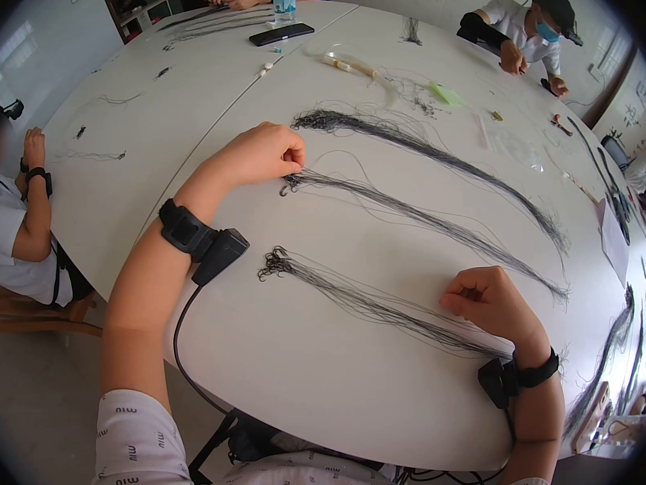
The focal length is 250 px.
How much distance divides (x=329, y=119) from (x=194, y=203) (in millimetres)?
248

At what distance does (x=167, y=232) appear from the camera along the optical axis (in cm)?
19.9

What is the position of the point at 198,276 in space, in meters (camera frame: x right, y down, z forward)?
(-0.132, 0.036, 0.238)

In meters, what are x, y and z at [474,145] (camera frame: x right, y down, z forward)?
(0.261, -0.165, 0.343)

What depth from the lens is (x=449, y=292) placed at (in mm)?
247

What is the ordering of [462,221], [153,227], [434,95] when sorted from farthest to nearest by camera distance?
[434,95] → [462,221] → [153,227]

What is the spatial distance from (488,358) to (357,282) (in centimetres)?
20.2

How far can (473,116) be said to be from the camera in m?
0.37

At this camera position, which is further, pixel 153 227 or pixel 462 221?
pixel 462 221

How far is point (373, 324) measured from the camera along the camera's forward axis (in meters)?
0.26

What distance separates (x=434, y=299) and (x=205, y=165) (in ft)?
0.95

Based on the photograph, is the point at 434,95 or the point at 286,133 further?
the point at 434,95

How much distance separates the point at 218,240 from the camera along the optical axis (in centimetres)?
23.7

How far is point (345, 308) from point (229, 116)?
354mm

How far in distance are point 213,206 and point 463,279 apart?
0.882ft

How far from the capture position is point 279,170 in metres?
0.27

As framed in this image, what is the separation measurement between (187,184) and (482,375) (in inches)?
14.90

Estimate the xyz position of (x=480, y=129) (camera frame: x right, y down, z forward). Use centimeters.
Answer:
(29.6, -21.2, 36.1)

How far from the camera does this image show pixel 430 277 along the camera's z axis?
27.6 centimetres

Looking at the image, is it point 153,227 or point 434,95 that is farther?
point 434,95

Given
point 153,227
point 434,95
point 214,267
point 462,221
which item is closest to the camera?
point 153,227

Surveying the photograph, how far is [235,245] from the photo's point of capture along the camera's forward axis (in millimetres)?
242

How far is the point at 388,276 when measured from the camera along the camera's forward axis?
27.5 centimetres
